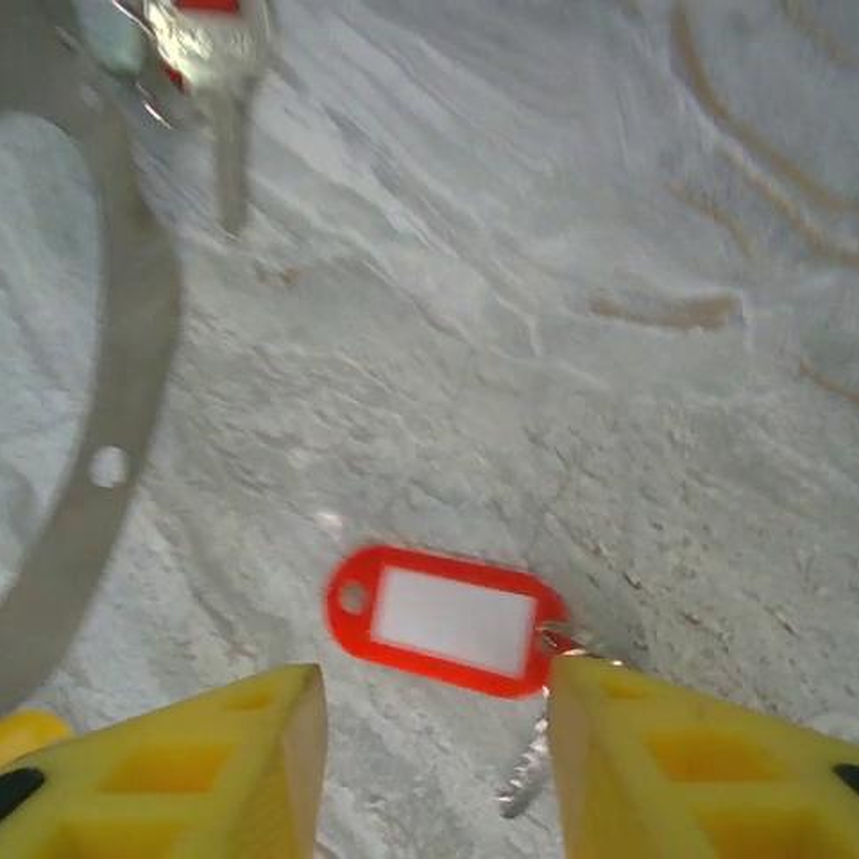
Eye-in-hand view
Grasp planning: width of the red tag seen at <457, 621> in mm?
The breadth of the red tag seen at <457, 621> is about 23 millimeters.

